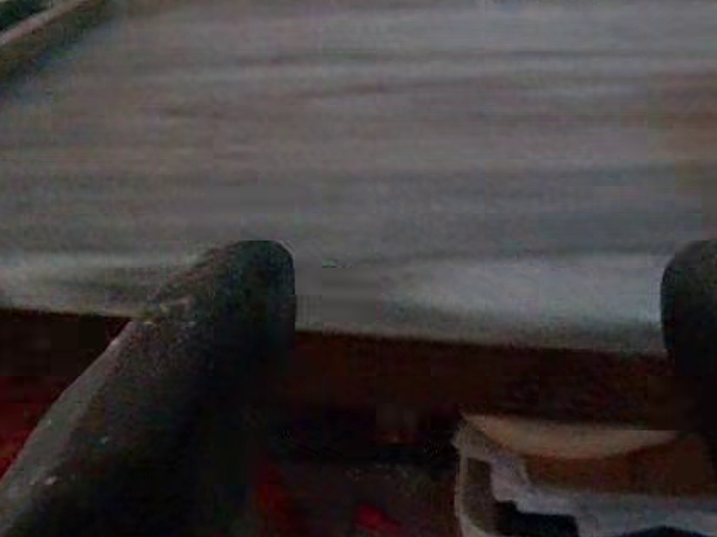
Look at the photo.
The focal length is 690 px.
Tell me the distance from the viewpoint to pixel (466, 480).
I'd estimate 70.6 cm.
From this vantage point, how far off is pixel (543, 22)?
37.9 cm.
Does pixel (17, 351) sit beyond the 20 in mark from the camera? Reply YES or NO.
NO
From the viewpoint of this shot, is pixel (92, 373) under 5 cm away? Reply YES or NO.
NO
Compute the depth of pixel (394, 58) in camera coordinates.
Looks like 34.8 cm.
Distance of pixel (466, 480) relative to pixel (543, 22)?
Best guess: 48.5 cm.
